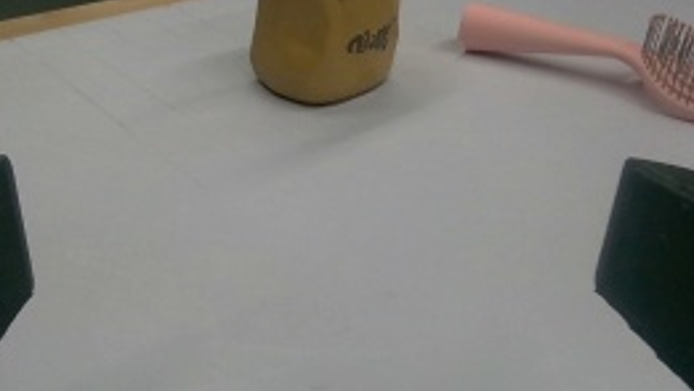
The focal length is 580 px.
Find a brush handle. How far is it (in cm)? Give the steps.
Pixel: (498, 30)
Opposite edges: (460, 24), (639, 54)
Size in pixels = √((639 - 460)² + (54 - 24)²) = 181 px
Real size ≈ 10.4 cm
Depth = focal length · real size / size in pixels = 580 · 10.4 / 181 = 33.3 cm
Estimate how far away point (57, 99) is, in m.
0.31
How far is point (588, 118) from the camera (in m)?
0.31
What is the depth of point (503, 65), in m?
0.37
